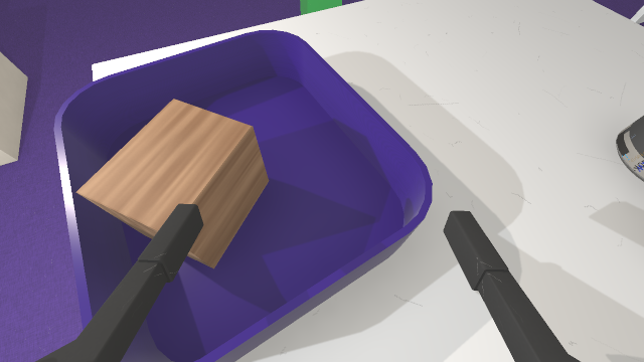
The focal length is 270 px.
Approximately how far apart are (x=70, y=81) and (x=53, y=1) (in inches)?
33.90

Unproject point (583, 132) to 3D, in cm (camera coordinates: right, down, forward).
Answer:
(23.3, -4.4, 23.9)

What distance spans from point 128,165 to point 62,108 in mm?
96

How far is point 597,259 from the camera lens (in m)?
0.179

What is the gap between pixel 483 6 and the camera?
0.351 m

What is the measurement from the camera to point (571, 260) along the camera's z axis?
0.179m

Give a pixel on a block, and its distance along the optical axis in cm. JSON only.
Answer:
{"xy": [184, 173], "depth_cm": 13.4}

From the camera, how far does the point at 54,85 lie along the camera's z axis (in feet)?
4.078

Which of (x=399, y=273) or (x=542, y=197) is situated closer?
(x=399, y=273)

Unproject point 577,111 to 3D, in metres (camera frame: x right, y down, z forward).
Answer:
(0.241, -0.066, 0.253)

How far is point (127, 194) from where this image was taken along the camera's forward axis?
127 mm

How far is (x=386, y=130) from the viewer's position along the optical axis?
17.4 cm

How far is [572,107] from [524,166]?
101 mm

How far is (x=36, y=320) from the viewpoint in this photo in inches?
29.42

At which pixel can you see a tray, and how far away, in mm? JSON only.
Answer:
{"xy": [294, 219], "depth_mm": 188}

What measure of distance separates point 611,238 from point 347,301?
191mm

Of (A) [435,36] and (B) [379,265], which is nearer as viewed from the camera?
(B) [379,265]

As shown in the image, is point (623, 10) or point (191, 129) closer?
point (191, 129)

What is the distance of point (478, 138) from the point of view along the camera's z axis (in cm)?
23.3
